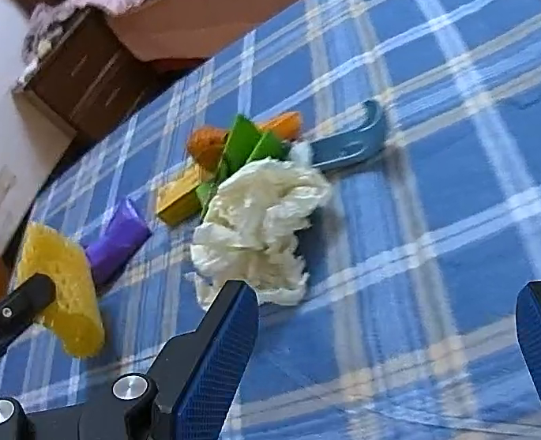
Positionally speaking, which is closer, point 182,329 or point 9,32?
point 182,329

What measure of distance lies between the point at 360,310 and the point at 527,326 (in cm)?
10.2

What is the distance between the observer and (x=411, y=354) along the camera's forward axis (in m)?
0.17

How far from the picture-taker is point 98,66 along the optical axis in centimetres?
179.9

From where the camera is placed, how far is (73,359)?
0.33m

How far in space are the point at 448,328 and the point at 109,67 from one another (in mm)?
1917

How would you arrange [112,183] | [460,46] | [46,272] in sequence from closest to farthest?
1. [460,46]
2. [46,272]
3. [112,183]

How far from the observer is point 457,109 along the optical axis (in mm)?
220

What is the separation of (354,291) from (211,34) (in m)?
1.37

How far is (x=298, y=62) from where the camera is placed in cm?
34.2

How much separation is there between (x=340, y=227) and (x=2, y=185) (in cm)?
213.7

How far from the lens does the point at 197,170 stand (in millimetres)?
312

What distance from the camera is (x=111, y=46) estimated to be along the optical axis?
5.930 ft

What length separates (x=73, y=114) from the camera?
5.897 ft

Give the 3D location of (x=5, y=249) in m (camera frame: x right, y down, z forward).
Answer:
(-1.233, 0.164, 2.006)

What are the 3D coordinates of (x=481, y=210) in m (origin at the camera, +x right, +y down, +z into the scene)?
(0.084, -0.003, 0.183)

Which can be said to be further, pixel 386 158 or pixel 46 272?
pixel 46 272

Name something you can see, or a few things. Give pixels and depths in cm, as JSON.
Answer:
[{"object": "tissue", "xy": [261, 231], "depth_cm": 21.9}, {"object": "blue plastic hook", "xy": [355, 144], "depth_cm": 24.3}]
